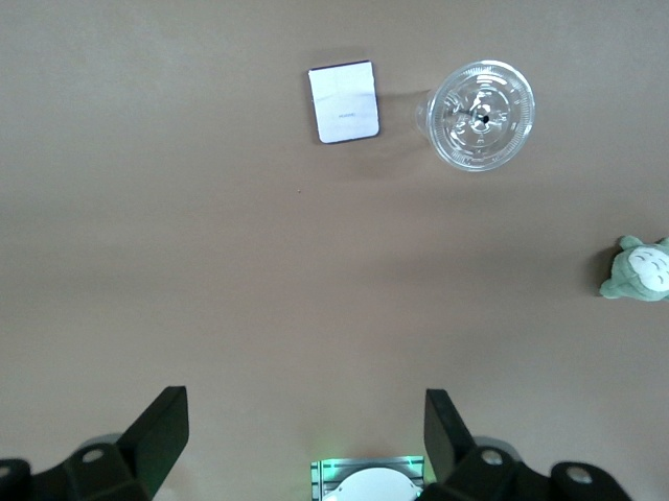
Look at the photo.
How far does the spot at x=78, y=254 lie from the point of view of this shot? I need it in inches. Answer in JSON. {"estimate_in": 21.3}
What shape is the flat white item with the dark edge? It is roughly rectangular with rounded corners.
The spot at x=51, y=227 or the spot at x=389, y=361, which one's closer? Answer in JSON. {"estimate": "spot at x=51, y=227"}
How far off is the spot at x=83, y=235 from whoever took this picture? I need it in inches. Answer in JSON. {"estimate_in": 21.0}
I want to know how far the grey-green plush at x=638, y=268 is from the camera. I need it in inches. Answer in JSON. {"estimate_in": 20.7}
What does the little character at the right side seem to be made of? It seems to be made of soft, fuzzy fabric.
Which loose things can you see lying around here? A clear cup, a flat white rectangular item, a green plush, and a white rounded object with a shiny greenish part.
